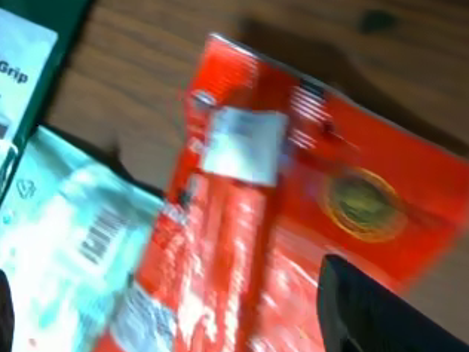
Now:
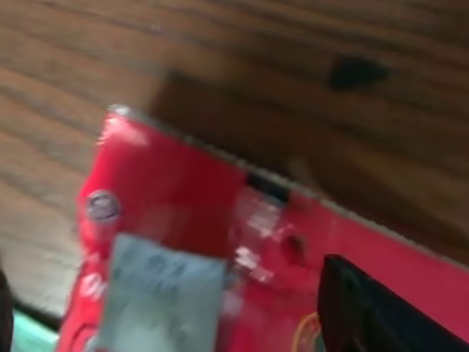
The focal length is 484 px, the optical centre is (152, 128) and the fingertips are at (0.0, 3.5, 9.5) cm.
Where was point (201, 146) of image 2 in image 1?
[269, 59]
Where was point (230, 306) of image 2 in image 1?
[285, 159]
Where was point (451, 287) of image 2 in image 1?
[434, 159]
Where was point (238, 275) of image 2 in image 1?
[291, 144]
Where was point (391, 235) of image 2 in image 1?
[395, 126]
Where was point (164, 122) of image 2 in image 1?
[244, 44]
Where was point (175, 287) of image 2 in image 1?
[256, 131]
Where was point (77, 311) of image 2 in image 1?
[185, 161]
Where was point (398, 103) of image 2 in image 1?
[406, 43]
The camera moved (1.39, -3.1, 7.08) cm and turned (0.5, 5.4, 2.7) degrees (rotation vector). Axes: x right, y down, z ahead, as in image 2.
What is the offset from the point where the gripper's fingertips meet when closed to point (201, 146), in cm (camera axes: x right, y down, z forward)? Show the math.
Match in image 1: (269, 59)
Lens distortion: small
Without the rotation = (269, 59) rotated by (-0.5, -5.4, -2.7) degrees = (218, 60)
Parallax in y = 60 - 146 = -86 px
Pixels from centre = 60 - 128 = -68 px
Depth = (focal length * move down - pixels from centre * move ahead) / parallax = (484 * (-3.1) - (-68) * 7.08) / (-86) = (-1500.4 - (-481.44)) / (-86) = -1018.96 / (-86) = 11.8 cm
Right of the camera = (x - centre x) * depth / focal length = (201 - 152) * 11.8 / 484 = 1.2 cm
Down from the camera = (y - centre y) * depth / focal length = (146 - 128) * 11.8 / 484 = 0.4 cm
From the fingertips = (right, down, depth) - fingertips = (1.2, 0.4, 11.8) - (0.0, 3.5, 9.5) = (1.2, -3.1, 2.3) cm
Between the fingers? no
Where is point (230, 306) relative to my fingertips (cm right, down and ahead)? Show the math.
Match in image 1: (285, 159)
Lens distortion: small
Without the rotation = (285, 159) rotated by (-0.5, -5.4, -2.7) degrees = (238, 157)
Parallax in y = 157 - 306 = -149 px
Pixels from centre = 157 - 128 = 29 px
Depth = (focal length * move down - pixels from centre * move ahead) / parallax = (484 * (-3.1) - 29 * 7.08) / (-149) = (-1500.4 - 205.32) / (-149) = -1705.72 / (-149) = 11.4 cm
Right of the camera = (x - centre x) * depth / focal length = (230 - 152) * 11.4 / 484 = 1.8 cm
Down from the camera = (y - centre y) * depth / focal length = (306 - 128) * 11.4 / 484 = 4.2 cm
From the fingertips = (right, down, depth) - fingertips = (1.8, 4.2, 11.4) - (0.0, 3.5, 9.5) = (1.8, 0.7, 1.9) cm
Between the fingers? maybe
